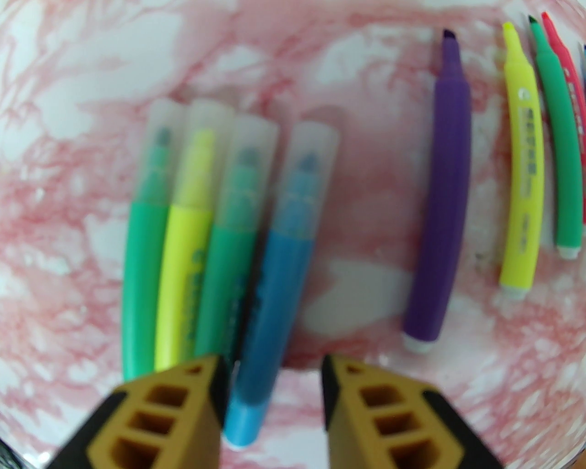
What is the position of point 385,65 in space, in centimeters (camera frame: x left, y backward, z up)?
(-4.1, -9.7, 5.8)

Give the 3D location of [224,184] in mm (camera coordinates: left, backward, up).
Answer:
(15, -95, 12)

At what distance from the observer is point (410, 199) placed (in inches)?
3.94

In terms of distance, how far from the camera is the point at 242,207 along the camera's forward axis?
9.4 centimetres

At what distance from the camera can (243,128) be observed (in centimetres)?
9.7

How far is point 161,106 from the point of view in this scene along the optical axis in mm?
101

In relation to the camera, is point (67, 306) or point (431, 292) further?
point (67, 306)

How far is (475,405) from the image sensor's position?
0.104m

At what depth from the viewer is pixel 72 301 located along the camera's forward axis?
117mm

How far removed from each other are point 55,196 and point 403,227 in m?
0.148

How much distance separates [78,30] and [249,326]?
0.534 ft

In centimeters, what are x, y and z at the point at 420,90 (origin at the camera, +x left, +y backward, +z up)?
(-5.5, -9.6, 4.9)

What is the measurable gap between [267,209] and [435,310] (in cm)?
6.8

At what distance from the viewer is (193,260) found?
0.315 feet

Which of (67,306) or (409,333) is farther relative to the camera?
(67,306)

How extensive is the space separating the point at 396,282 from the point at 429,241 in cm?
2.0

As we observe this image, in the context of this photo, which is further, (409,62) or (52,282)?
(52,282)

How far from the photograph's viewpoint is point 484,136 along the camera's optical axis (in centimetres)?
9.5

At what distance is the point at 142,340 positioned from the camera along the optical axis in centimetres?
10.0

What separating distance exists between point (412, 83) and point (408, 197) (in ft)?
0.141

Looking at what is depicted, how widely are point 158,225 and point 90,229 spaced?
0.041m
